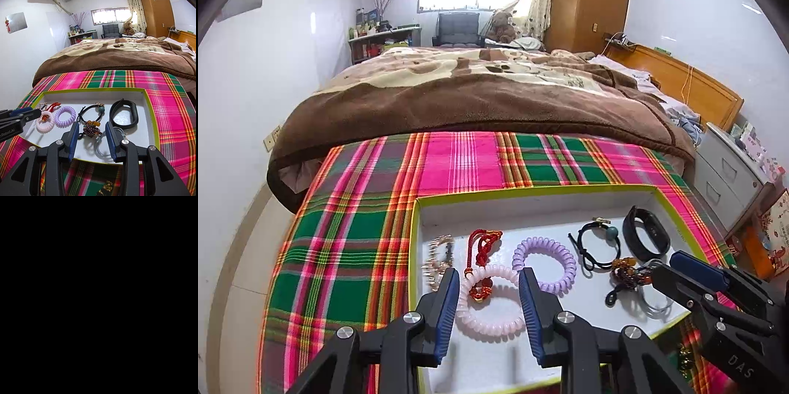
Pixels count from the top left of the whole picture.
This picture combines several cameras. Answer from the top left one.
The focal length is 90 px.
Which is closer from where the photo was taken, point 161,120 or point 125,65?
point 161,120

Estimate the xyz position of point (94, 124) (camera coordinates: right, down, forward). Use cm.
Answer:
(-0.6, 4.7, 15.6)

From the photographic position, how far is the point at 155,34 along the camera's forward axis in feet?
4.585

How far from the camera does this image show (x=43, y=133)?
17.1cm

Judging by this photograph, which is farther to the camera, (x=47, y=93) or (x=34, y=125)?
(x=47, y=93)

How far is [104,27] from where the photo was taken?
2094 millimetres

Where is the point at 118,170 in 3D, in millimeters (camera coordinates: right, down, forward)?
(33, 108, 107)

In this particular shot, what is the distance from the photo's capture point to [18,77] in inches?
40.09

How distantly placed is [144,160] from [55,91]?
25.0cm

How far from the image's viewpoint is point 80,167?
0.384ft

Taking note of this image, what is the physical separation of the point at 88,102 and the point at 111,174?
167mm

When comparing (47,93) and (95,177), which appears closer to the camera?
(95,177)

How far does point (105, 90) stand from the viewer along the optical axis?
8.31 inches

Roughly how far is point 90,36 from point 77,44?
4.701ft

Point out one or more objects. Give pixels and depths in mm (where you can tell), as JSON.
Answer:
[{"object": "black wristband", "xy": [123, 116], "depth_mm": 181}, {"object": "clear ring", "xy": [99, 144]}]

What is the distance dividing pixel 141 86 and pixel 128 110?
0.101 meters

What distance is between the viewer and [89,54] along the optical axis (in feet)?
2.321

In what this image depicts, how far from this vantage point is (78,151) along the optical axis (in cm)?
13.8
